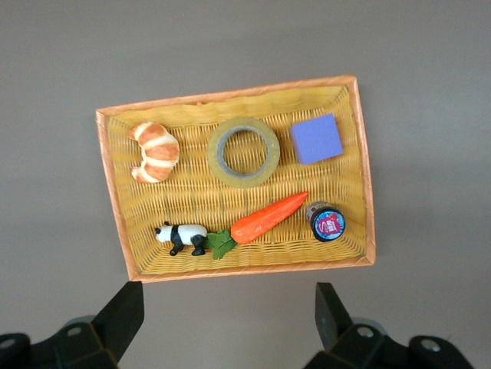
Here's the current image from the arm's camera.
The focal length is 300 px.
### Using clock directions with 12 straight ahead, is the croissant nearer 9 o'clock or 3 o'clock for someone behind the camera facing the same way?
9 o'clock

### Suppose a drawer is sized exactly for the tape. Could the basket at pixel 192,196 go in it?
no

### To photograph it on a seamless paper sweep, which of the tape or the basket at pixel 192,196 would need the shorter sheet?
the tape

### Suppose two grippers wait at opposite side edges of the image. Which one, right or left, has the shorter reach to the croissant?
left

